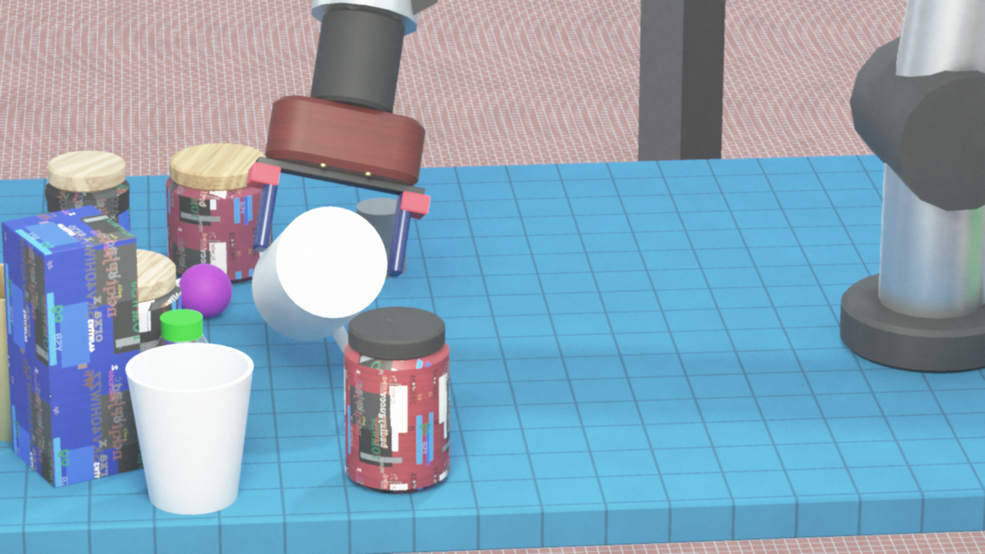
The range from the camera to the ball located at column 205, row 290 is 9 feet.
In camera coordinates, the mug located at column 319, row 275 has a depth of 9 feet.
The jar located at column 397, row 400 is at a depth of 8 feet.
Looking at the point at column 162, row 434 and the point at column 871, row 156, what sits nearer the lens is the point at column 162, row 434.
